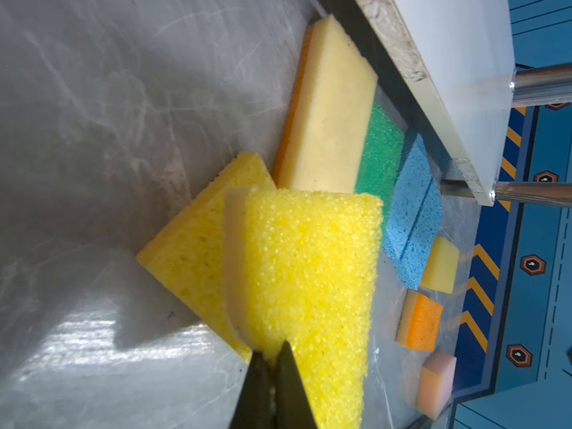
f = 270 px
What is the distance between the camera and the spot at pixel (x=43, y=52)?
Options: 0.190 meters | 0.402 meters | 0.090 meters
0.090 meters
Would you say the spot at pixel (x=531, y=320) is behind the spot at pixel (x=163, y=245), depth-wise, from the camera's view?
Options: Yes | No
Yes
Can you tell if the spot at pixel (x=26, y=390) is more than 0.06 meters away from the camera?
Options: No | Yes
Yes
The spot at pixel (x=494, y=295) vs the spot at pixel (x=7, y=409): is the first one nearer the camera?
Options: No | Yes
No
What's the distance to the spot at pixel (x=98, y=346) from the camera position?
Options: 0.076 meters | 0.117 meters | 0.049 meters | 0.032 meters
0.117 meters
